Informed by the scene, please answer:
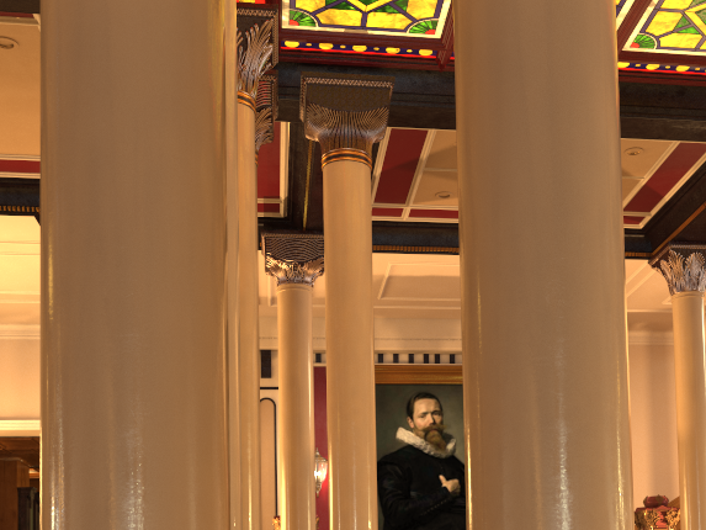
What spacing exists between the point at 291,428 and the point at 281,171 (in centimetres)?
243

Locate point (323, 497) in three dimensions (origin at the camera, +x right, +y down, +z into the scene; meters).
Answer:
(-0.44, 3.31, 15.49)

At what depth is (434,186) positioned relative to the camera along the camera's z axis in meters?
11.1

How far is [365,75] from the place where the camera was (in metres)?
8.31

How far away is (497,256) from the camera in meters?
2.19

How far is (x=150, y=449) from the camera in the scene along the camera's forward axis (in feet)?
6.50

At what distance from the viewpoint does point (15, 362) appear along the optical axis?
16031mm

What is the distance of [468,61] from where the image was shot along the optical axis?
2.38 metres

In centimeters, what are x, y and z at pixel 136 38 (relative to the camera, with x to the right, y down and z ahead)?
(-40, -40, 222)

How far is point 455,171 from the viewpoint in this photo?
10719mm

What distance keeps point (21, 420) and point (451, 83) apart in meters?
9.43

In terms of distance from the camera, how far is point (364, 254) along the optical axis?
8101 mm

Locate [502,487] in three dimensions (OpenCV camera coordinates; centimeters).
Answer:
(29, 42, 205)

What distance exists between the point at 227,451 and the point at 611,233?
886mm

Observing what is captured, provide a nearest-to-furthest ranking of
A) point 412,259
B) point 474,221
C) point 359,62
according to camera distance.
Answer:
point 474,221
point 359,62
point 412,259

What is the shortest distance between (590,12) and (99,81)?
973 mm

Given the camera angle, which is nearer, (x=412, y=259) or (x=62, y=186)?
(x=62, y=186)

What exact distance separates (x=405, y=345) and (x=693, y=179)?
607 cm

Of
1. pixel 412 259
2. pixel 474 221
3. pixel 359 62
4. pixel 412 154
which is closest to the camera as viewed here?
pixel 474 221

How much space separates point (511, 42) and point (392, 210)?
30.7 feet

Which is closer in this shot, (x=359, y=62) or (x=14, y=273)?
(x=359, y=62)

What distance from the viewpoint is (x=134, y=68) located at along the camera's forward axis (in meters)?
2.20

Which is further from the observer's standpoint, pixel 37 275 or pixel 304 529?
pixel 37 275
